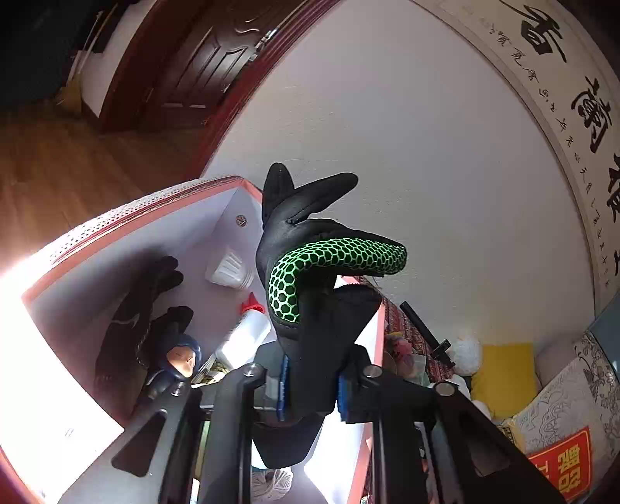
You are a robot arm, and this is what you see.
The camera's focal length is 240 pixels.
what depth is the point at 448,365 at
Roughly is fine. 70 cm
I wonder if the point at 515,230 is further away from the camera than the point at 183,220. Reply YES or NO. YES
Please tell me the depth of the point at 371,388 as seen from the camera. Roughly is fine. 8 cm
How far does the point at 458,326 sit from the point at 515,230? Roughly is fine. 44 cm
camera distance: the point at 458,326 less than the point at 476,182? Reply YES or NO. NO
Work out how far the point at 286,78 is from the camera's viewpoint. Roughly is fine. 57 cm
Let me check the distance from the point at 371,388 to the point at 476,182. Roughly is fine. 74 cm
